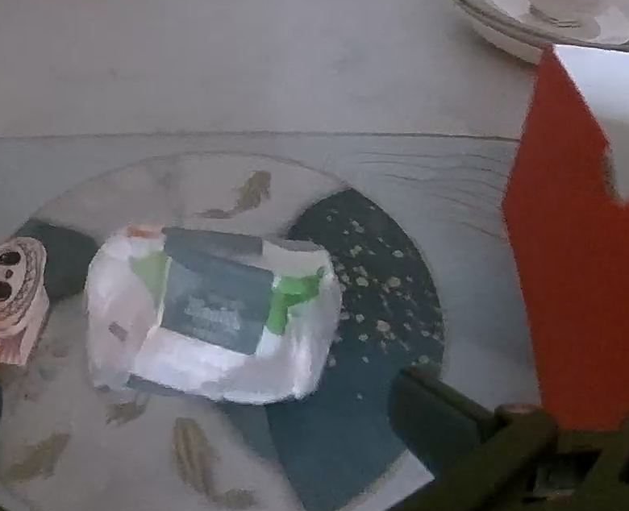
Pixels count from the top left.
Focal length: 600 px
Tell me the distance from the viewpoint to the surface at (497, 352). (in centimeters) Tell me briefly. It's roughly 28.2 cm from the lens.
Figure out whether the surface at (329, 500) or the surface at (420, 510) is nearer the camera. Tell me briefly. The surface at (420, 510), I think.
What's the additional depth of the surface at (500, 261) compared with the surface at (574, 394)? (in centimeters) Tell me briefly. Close to 9.5 cm.
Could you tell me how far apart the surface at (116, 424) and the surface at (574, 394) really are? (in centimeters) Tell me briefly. roughly 19.6 cm
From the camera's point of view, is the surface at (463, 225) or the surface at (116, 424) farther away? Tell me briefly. The surface at (463, 225).
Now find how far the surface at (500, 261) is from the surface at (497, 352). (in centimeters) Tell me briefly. 6.1 cm
